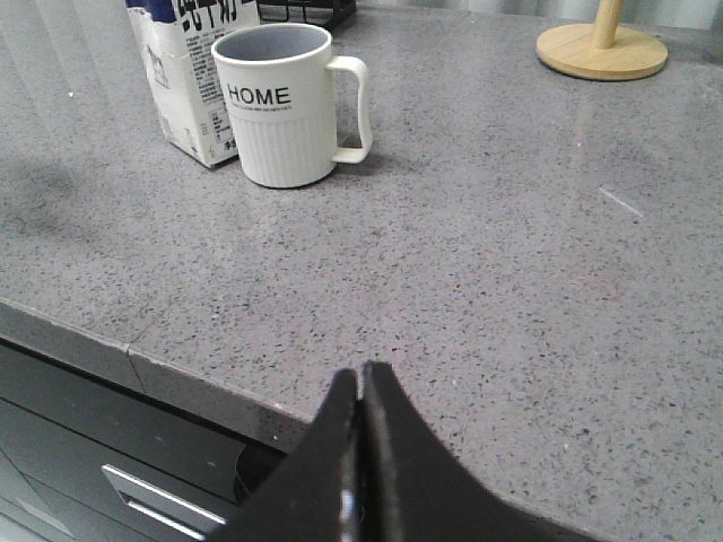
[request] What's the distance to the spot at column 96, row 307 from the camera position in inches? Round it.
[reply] 13 inches
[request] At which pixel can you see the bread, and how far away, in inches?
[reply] No bread in view, so I can't say.
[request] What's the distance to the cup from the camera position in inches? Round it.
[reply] 15 inches
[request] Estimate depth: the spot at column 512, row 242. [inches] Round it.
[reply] 14 inches
